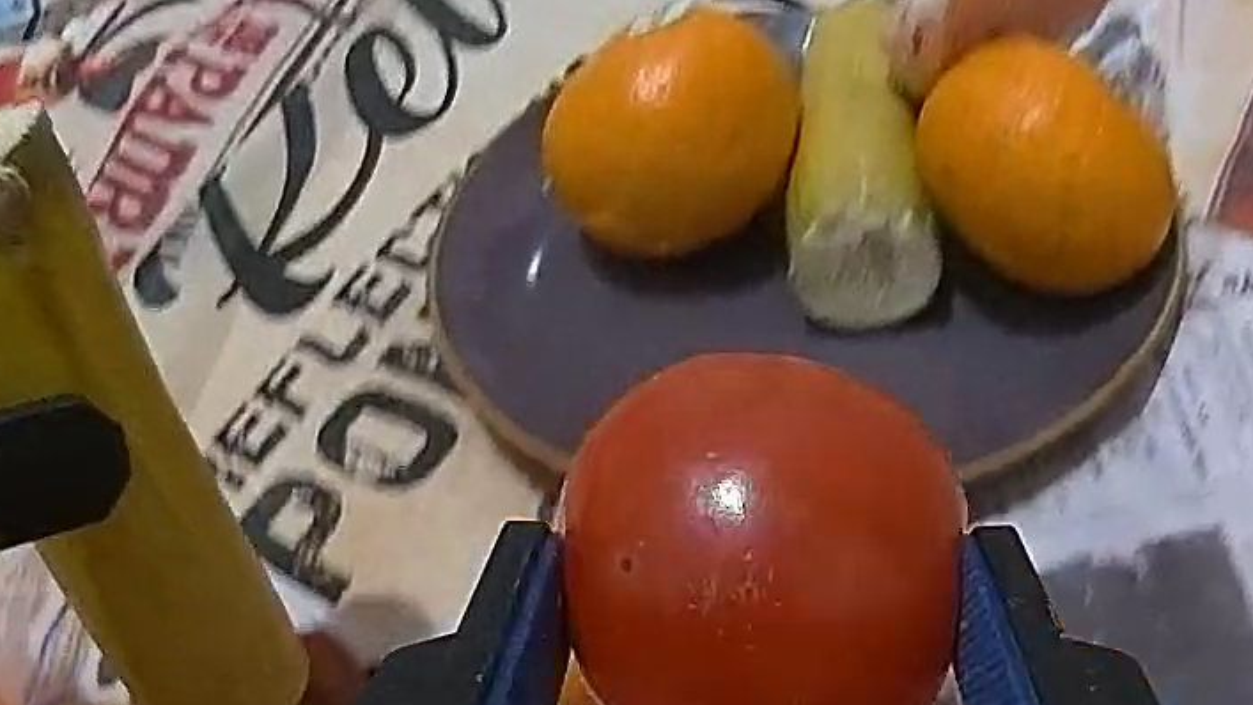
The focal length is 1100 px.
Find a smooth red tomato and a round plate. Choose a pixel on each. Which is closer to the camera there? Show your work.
Smooth red tomato: at (766, 521), depth ≈ 10.4 cm
Round plate: at (550, 328), depth ≈ 27.6 cm
Comparison: 10.4 < 27.6
Closer to the camera: smooth red tomato
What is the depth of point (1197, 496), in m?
0.219
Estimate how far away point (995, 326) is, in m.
0.260
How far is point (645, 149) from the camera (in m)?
0.259
